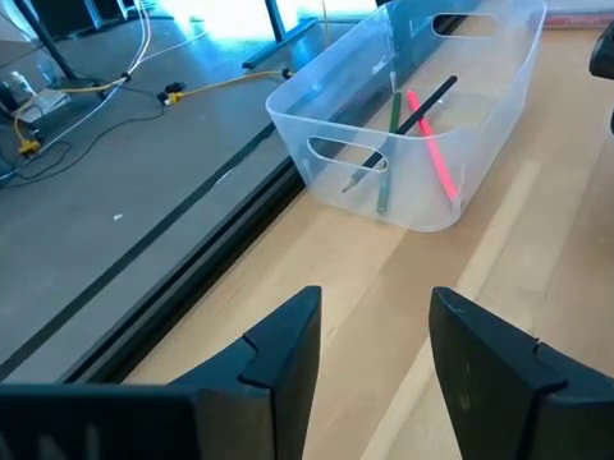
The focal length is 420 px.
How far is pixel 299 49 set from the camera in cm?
292.1

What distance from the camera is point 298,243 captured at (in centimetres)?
30.5

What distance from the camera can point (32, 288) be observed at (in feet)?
5.94

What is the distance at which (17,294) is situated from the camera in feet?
5.92

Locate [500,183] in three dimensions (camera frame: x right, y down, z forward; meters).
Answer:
(0.143, -0.034, 0.294)

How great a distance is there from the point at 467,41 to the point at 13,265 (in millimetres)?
2161

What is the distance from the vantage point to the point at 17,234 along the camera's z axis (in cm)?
213.3

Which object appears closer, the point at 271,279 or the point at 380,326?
the point at 380,326

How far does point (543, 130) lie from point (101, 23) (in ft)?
14.50

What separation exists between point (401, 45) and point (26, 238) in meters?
2.23

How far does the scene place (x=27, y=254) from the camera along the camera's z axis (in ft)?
6.52

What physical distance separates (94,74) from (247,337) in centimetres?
378.2

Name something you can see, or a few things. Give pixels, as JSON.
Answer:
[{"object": "clear bin", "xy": [415, 128]}]

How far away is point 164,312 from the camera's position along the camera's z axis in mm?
275

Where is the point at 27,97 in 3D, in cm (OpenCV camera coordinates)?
(-188.3, -89.6, 296.0)

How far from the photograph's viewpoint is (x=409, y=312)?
0.24 m

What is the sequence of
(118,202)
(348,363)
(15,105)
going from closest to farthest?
(348,363)
(118,202)
(15,105)

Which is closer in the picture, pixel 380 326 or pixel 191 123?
pixel 380 326
